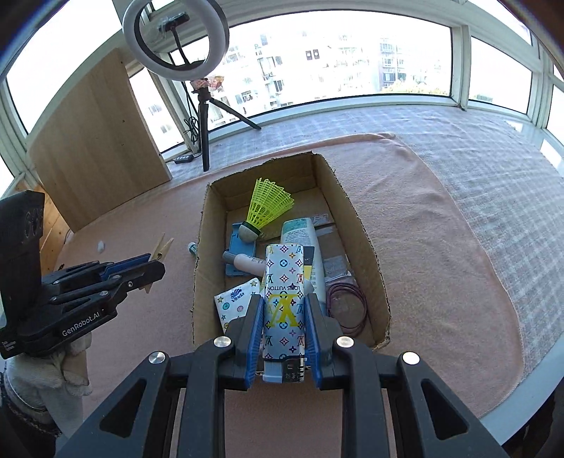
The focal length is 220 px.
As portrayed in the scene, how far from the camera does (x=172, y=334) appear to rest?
0.246 metres

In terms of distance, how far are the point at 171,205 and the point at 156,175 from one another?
5.69 inches

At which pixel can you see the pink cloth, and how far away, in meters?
(441,247), 0.226 meters

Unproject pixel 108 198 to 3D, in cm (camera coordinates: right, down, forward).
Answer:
(-53.1, -14.1, 49.1)

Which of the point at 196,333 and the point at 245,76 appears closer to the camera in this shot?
the point at 196,333

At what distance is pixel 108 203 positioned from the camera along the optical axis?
1.651 feet

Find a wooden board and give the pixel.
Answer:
(99, 141)

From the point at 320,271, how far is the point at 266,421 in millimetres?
168

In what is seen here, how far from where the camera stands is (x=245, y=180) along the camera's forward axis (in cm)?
30.8

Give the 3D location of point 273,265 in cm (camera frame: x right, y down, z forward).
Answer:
(-0.5, 1.2, 12.3)

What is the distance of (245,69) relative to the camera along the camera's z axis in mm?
437

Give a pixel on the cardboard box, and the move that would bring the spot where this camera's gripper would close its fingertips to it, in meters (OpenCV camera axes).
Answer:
(203, 247), offset (-0.094, -0.034, 0.112)

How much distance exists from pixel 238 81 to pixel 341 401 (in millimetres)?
688

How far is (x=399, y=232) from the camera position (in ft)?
0.833

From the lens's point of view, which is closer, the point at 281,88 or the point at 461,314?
the point at 461,314

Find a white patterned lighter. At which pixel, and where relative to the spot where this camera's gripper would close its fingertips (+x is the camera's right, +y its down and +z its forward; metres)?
(284,292), offset (0.000, -0.010, -0.014)

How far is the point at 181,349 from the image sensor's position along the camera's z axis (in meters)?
0.231

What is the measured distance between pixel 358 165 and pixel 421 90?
0.501m

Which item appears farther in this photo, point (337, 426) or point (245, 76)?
point (245, 76)

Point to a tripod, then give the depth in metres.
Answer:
(204, 116), 0.407 metres

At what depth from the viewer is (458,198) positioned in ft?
0.862

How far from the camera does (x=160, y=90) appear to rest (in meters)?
0.375
